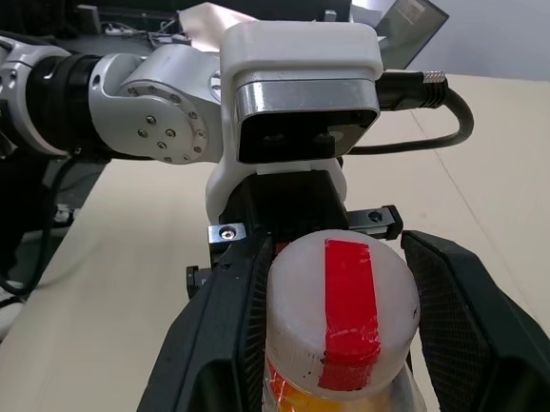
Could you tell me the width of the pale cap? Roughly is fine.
3 cm
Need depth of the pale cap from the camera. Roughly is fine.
8 cm
